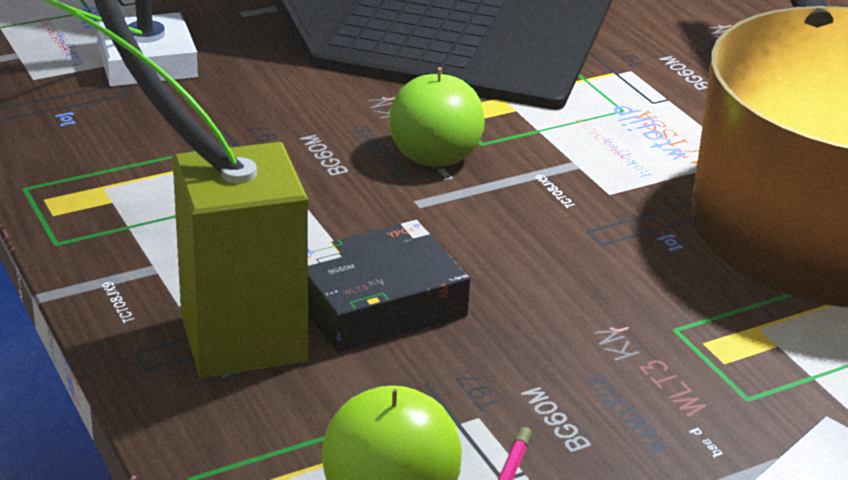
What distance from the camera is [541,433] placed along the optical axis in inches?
34.49

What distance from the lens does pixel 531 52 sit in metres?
1.233

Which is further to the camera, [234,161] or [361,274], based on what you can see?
[361,274]

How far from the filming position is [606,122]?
1.170m

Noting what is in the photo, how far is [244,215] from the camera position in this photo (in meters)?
0.847

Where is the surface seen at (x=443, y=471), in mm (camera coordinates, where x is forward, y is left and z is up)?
(782, -10, -116)

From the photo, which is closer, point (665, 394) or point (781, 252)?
point (665, 394)

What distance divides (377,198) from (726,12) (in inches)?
16.81

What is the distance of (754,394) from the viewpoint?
91.3 cm

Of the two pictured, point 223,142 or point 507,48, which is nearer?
point 223,142

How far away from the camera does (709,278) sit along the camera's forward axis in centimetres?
100.8

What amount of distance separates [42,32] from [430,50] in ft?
1.021

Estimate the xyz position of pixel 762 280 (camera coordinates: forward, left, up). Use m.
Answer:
(1.003, -0.217, -0.026)

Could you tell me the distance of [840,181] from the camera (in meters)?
0.938

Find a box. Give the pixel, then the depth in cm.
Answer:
(383, 285), 93.6 cm

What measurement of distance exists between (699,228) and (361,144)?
0.250 m

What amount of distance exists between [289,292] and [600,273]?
226 mm

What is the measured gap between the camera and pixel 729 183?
997 mm
